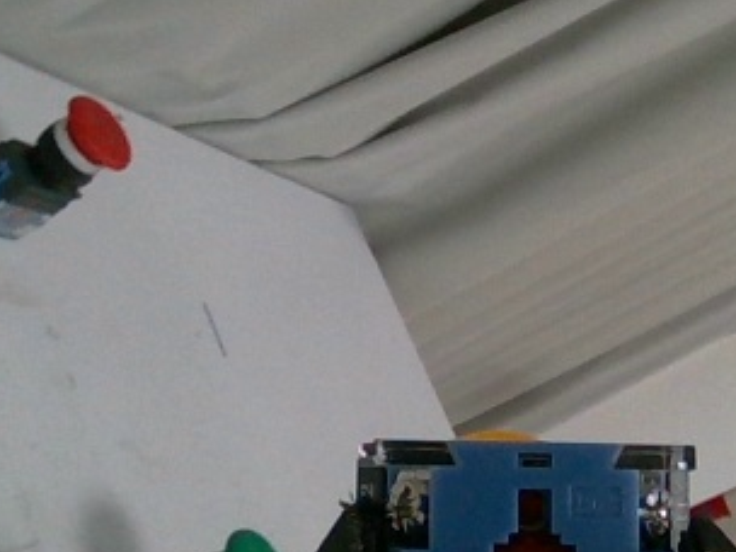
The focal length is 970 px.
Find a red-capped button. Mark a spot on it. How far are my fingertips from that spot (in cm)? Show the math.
Where the fingertips would meet: pixel (511, 513), depth ≈ 10.2 cm
Red-capped button: pixel (95, 127), depth ≈ 44.0 cm
Ahead = object depth − fingertip depth = 44.0 − 10.2 = 33.8 cm
Right of the fingertips ≈ -16.0 cm
Down from the fingertips ≈ -10.5 cm
Total distance = √(ahead² + right² + down²) = √(33.8² + (-16.0)² + (-10.5)²) = 38.8 cm
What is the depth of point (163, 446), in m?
0.511
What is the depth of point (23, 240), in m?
0.479
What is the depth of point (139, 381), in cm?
51.8
